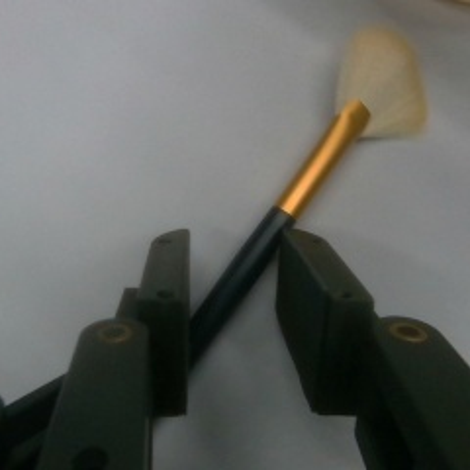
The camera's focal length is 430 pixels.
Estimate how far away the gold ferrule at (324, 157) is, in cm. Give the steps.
Real span ≈ 3.8 cm
Opposite edges: (285, 210), (364, 105)
Span in pixels = sqrt((364 - 285)^2 + (210 - 105)^2) = 131 px
Distance = focal length * real span / span in pixels = 430 * 3.8 / 131 = 12.5 cm
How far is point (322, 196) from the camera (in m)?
0.118
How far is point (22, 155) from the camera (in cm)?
12.3
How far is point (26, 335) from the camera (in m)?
0.116
